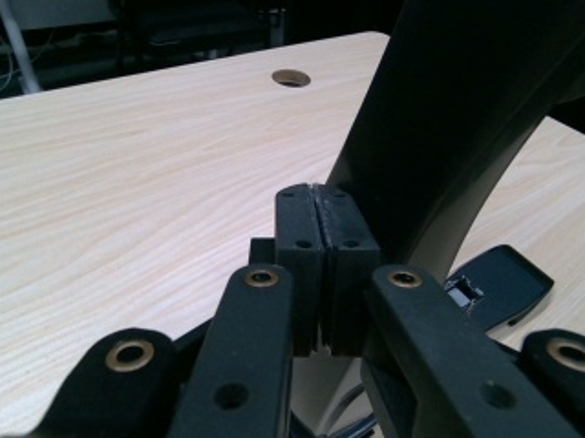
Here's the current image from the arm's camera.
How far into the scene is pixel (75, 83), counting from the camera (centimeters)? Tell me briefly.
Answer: Looks like 155.9 cm.
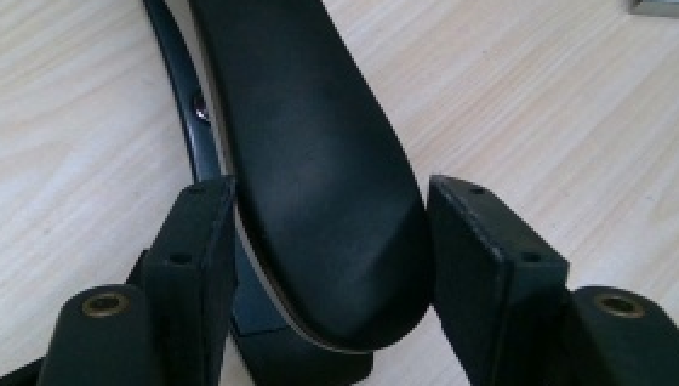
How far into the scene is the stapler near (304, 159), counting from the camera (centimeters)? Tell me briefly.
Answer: Looks like 10.5 cm.
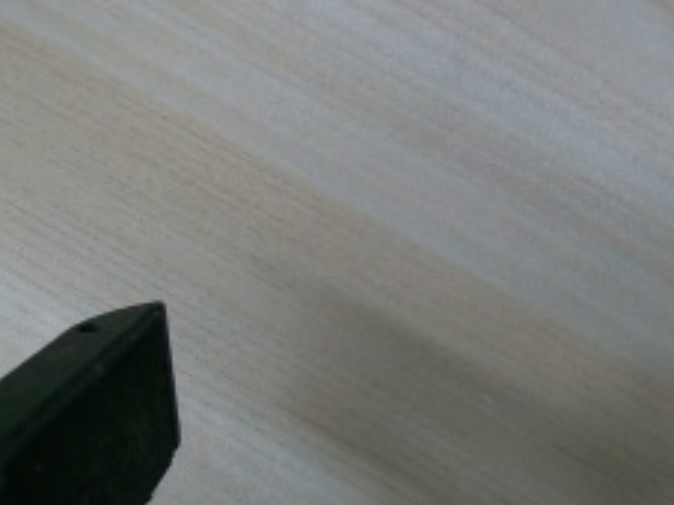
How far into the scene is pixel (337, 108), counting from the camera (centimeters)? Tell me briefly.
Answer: Looks like 13.0 cm.
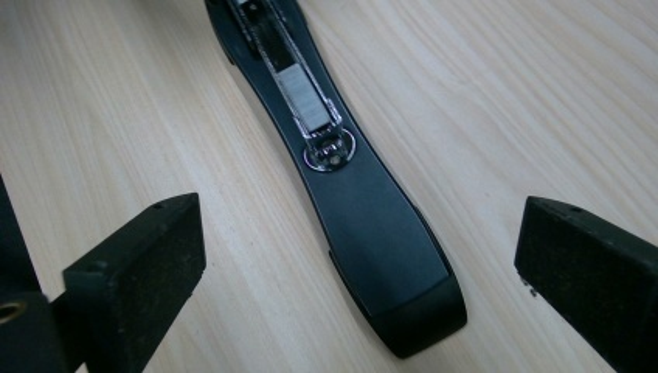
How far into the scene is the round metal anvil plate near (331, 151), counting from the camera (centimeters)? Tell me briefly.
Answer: Looks like 17.3 cm.
